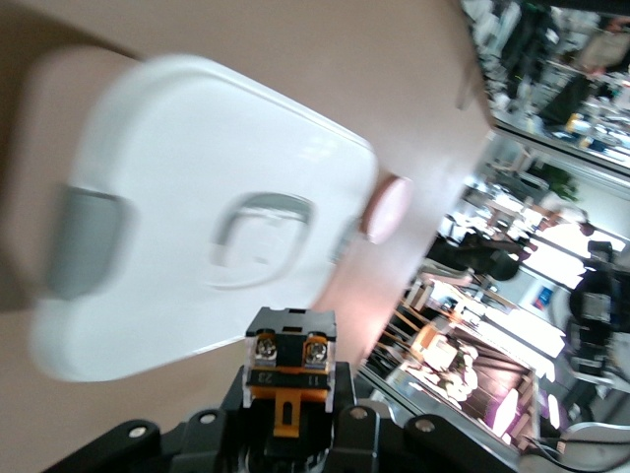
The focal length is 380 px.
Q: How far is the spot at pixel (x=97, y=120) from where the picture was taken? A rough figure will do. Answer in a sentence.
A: The spot at pixel (x=97, y=120) appears at a camera distance of 19 cm.
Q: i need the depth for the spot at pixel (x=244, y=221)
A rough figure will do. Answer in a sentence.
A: The spot at pixel (x=244, y=221) is at a depth of 30 cm.
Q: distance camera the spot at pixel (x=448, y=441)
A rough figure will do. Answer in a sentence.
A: Seen from the camera, the spot at pixel (x=448, y=441) lies at a depth of 10 cm.
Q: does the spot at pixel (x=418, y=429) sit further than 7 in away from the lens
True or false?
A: False
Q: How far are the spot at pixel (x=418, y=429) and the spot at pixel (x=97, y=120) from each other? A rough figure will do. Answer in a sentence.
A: The actual distance between the spot at pixel (x=418, y=429) and the spot at pixel (x=97, y=120) is close to 19 cm.
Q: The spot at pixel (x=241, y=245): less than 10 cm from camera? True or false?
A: False
